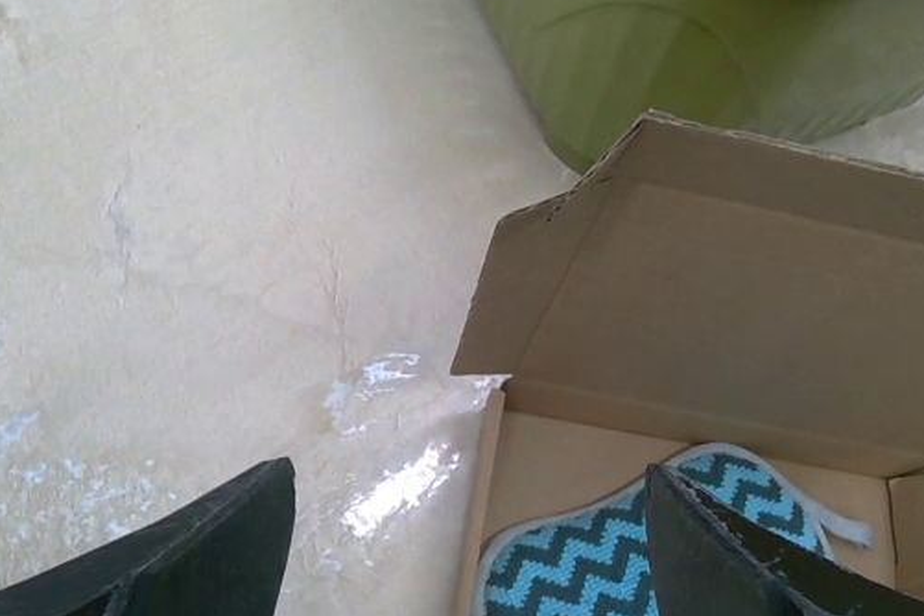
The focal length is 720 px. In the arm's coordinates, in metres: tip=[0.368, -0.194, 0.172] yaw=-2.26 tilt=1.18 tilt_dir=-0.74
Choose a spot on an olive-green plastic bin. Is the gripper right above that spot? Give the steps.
Olive-green plastic bin: pixel (712, 17)
Where the gripper would land: (432, 545)
Offset right in the picture ≈ 0.078 m
Offset up in the picture ≈ 0.154 m
Picture right, in the arm's axes = (cos(yaw), sin(yaw)) = (cos(-2.26), sin(-2.26)) = (-0.636, -0.772)
Picture up, in the arm's axes = (-sin(yaw), cos(yaw)) = (0.772, -0.636)
Move = offset right × picture right + offset up × picture up = 0.078 × (-0.636, -0.772) + 0.154 × (0.772, -0.636) = (0.069, -0.158) m
Goal = tip + move = (0.368, -0.194) + (0.069, -0.158) = (0.437, -0.352) m
Length of the move = √(0.069² + (-0.158)²) = 0.172 m
Lined up (within 0.02 m)? 0.172 ≥ 0.02, so no
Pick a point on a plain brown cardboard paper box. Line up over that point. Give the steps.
Plain brown cardboard paper box: pixel (865, 325)
Where the gripper would land: (432, 545)
Offset right in the picture ≈ 0.122 m
Offset up in the picture ≈ 0.055 m
Picture right, in the arm's axes = (cos(yaw), sin(yaw)) = (cos(-2.26), sin(-2.26)) = (-0.636, -0.772)
Picture up, in the arm's axes = (-sin(yaw), cos(yaw)) = (0.772, -0.636)
Move = offset right × picture right + offset up × picture up = 0.122 × (-0.636, -0.772) + 0.055 × (0.772, -0.636) = (-0.035, -0.129) m
Goal = tip + move = (0.368, -0.194) + (-0.035, -0.129) = (0.333, -0.323) m
Length of the move = √((-0.035)² + (-0.129)²) = 0.134 m
Lined up before the move (within 0.02 m)? 0.134 ≥ 0.02, so no
